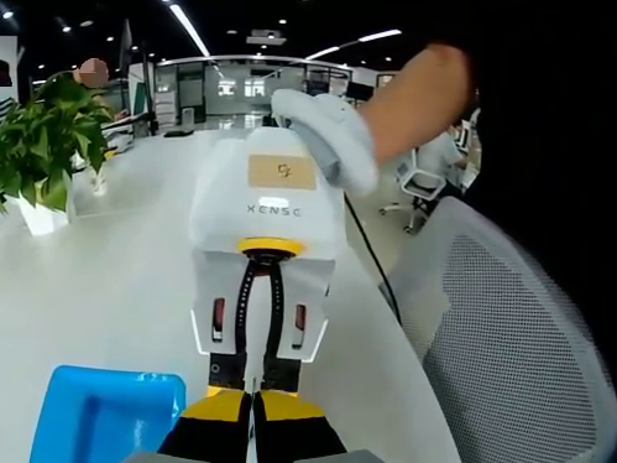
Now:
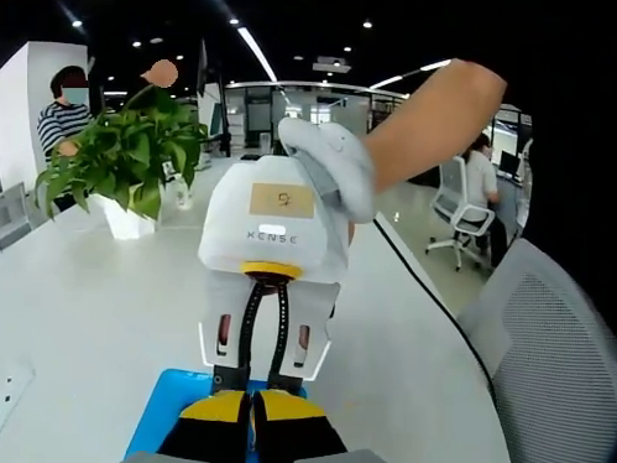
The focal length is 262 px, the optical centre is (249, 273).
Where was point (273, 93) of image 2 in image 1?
[206, 68]
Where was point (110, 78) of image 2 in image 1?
[40, 67]
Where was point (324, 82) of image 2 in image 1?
[258, 55]
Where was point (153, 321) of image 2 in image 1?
[61, 316]
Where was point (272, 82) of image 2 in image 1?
[205, 57]
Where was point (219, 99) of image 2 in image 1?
[143, 78]
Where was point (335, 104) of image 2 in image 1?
[269, 76]
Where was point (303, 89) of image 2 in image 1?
[237, 63]
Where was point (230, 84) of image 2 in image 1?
[161, 62]
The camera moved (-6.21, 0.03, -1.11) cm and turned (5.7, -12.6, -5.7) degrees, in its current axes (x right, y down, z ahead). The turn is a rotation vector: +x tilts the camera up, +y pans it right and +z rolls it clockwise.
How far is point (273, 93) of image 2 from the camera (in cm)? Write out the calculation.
Match in image 1: (206, 68)
Lens distortion: too large to triangulate
Estimated depth ≈ 467.6 cm
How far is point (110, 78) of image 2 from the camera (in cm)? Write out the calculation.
Match in image 1: (40, 67)
Lens distortion: too large to triangulate
Estimated depth ≈ 316.4 cm
